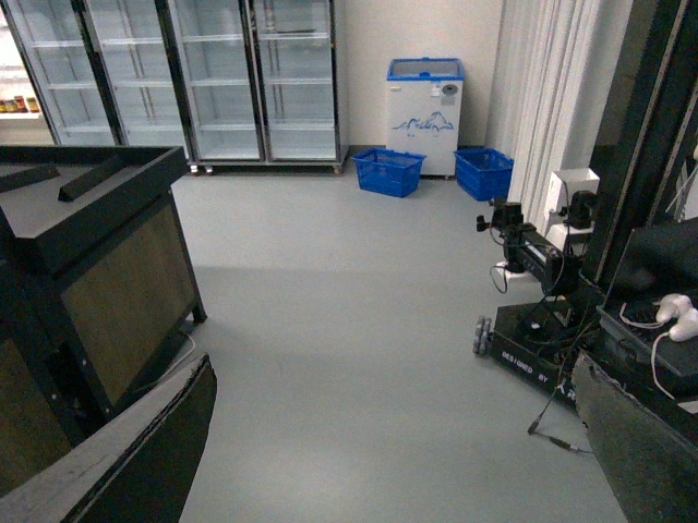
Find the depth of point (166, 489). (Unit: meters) The camera is 0.080 m from point (166, 489).
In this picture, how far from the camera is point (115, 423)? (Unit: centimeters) It's roughly 7.6 cm from the lens.
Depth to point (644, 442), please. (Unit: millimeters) I'd estimate 76 mm.
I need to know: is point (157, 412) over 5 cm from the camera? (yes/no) yes
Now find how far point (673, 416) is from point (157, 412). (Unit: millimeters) The distance is about 97 mm.
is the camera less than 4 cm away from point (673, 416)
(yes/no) no
